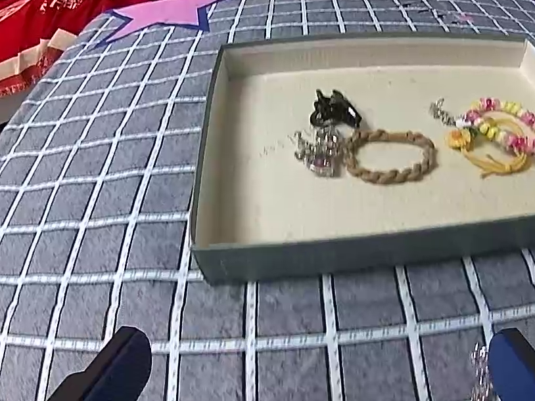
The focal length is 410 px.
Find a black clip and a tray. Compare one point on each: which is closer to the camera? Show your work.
Black clip: at (334, 109), depth ≈ 27.9 cm
Tray: at (265, 219), depth ≈ 23.4 cm
Comparison: 23.4 < 27.9
Closer: tray
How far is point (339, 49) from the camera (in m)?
0.330
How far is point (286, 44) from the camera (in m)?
0.322
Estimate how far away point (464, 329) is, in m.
0.189
